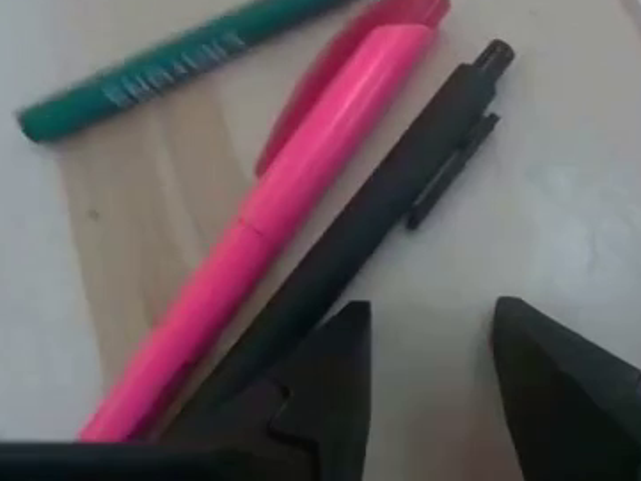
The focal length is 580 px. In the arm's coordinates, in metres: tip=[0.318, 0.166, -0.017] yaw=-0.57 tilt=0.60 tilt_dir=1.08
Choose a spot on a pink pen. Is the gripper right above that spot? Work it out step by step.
Pink pen: at (276, 205)
Where the gripper would land: (436, 324)
Error right in the image ≈ -0.031 m
Error up in the image ≈ 0.022 m
Image right, in the arm's axes = (cos(yaw), sin(yaw)) = (cos(-0.57), sin(-0.57)) = (0.842, -0.540)
Image up, in the arm's axes = (-sin(yaw), cos(yaw)) = (0.540, 0.842)
Move = error right × image right + error up × image up = -0.031 × (0.842, -0.540) + 0.022 × (0.540, 0.842) = (-0.014, 0.035) m
Goal = tip + move = (0.318, 0.166) + (-0.014, 0.035) = (0.304, 0.201) m
Distance to move = √((-0.014)² + 0.035²) = 0.038 m
Lined up (within 0.02 m)? 0.038 ≥ 0.02, so no
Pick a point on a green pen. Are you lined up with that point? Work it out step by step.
Green pen: at (194, 48)
Where the gripper would land: (436, 324)
Error right in the image ≈ -0.052 m
Error up in the image ≈ 0.059 m
Image right, in the arm's axes = (cos(yaw), sin(yaw)) = (cos(-0.57), sin(-0.57)) = (0.842, -0.540)
Image up, in the arm's axes = (-sin(yaw), cos(yaw)) = (0.540, 0.842)
Move = error right × image right + error up × image up = -0.052 × (0.842, -0.540) + 0.059 × (0.540, 0.842) = (-0.012, 0.078) m
Goal = tip + move = (0.318, 0.166) + (-0.012, 0.078) = (0.306, 0.244) m
Distance to move = √((-0.012)² + 0.078²) = 0.079 m
Lined up (within 0.02 m)? 0.079 ≥ 0.02, so no
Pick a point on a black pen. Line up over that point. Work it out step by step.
Black pen: at (380, 196)
Where the gripper would land: (436, 324)
Error right in the image ≈ -0.011 m
Error up in the image ≈ 0.024 m
Image right, in the arm's axes = (cos(yaw), sin(yaw)) = (cos(-0.57), sin(-0.57)) = (0.842, -0.540)
Image up, in the arm's axes = (-sin(yaw), cos(yaw)) = (0.540, 0.842)
Move = error right × image right + error up × image up = -0.011 × (0.842, -0.540) + 0.024 × (0.540, 0.842) = (0.004, 0.026) m
Goal = tip + move = (0.318, 0.166) + (0.004, 0.026) = (0.322, 0.192) m
Distance to move = √(0.004² + 0.026²) = 0.026 m
Already lined up (within 0.02 m)? 0.026 ≥ 0.02, so no
